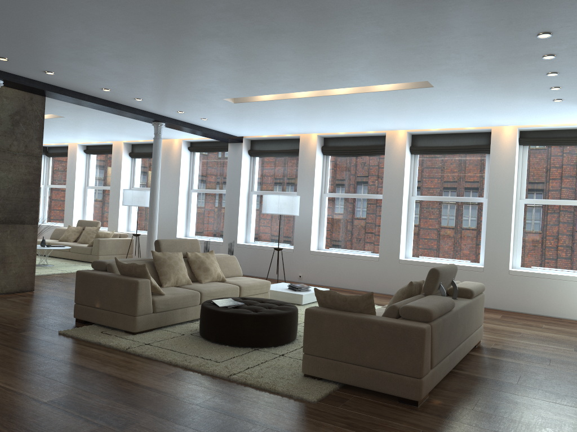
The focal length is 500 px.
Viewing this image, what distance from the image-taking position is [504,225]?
26.9 feet

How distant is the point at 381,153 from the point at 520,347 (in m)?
4.84

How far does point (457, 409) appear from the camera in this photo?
3.65 m

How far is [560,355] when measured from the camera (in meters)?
5.41

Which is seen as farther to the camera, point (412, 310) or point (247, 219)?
point (247, 219)

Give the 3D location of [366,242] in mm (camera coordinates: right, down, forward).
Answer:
(1528, 513, 9782)

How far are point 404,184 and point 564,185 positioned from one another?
2.57m

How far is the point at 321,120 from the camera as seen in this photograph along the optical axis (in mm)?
8492

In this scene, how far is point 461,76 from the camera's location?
554cm

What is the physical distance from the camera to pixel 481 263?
8.67 meters

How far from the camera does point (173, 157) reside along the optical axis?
39.4 ft

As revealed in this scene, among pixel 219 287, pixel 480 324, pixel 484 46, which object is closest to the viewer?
pixel 484 46

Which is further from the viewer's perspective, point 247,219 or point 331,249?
point 247,219

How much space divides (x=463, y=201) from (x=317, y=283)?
3175 millimetres

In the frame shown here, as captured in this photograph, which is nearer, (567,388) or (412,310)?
(412,310)

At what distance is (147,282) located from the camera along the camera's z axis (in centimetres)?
525

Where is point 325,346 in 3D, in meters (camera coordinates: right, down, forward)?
(0.30, 1.05, 4.01)

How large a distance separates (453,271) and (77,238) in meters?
9.99

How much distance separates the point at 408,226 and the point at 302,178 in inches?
91.7

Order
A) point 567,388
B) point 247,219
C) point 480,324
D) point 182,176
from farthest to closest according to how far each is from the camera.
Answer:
1. point 182,176
2. point 247,219
3. point 480,324
4. point 567,388

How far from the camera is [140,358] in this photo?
4.45 meters

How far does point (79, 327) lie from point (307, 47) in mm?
3754

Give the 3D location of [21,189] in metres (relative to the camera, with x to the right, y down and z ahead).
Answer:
(-3.84, -0.38, 7.18)
